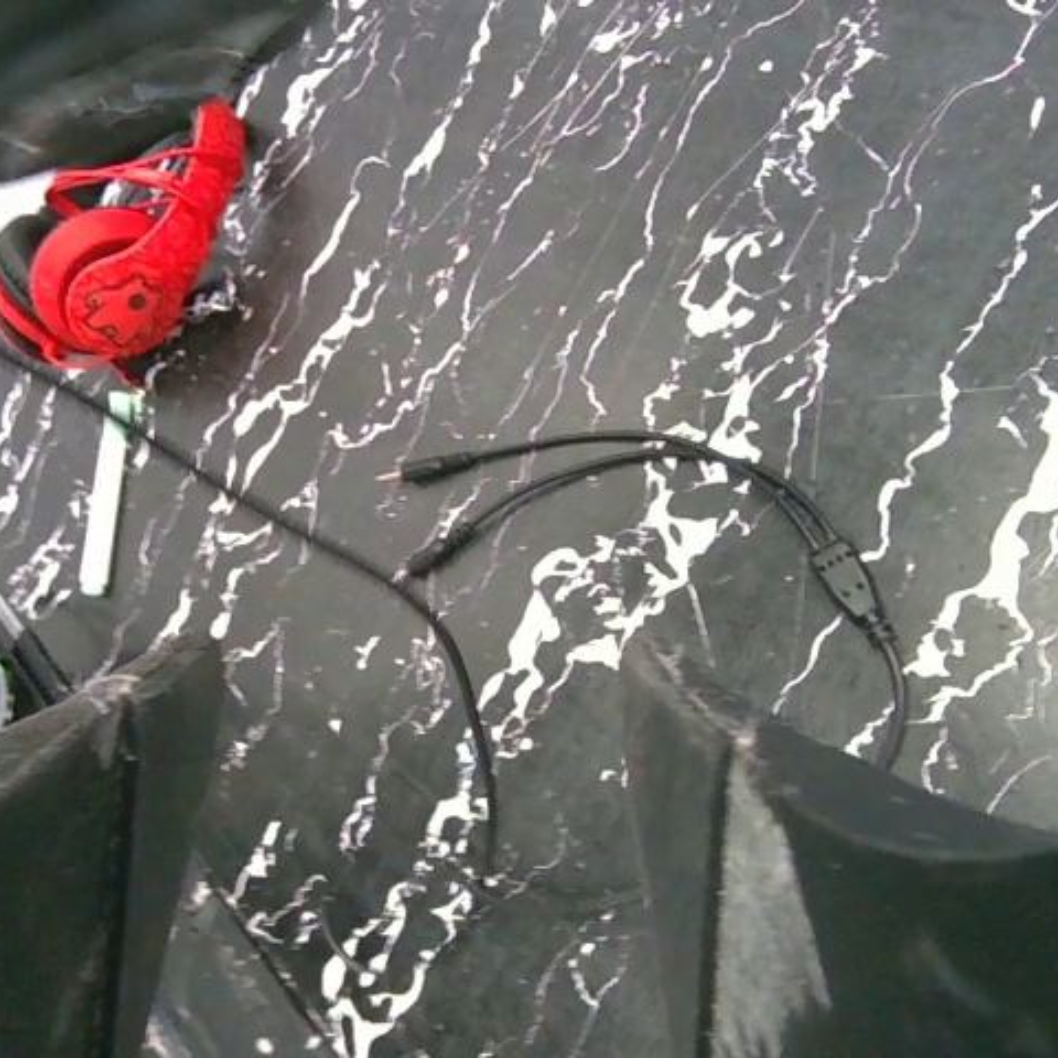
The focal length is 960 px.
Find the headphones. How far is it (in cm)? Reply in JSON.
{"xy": [95, 263], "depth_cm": 49.9}
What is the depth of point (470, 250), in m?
0.435
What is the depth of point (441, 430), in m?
0.419
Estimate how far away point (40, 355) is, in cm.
56.2
